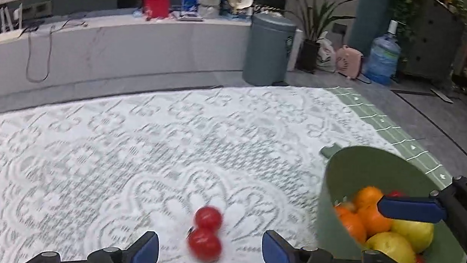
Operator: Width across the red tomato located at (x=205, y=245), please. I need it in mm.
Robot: 36 millimetres
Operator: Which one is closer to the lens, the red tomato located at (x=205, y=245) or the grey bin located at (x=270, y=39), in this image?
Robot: the red tomato
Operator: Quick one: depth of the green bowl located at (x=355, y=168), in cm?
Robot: 32.2 centimetres
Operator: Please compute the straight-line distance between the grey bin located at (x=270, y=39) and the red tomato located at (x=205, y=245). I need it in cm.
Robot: 137.9 centimetres
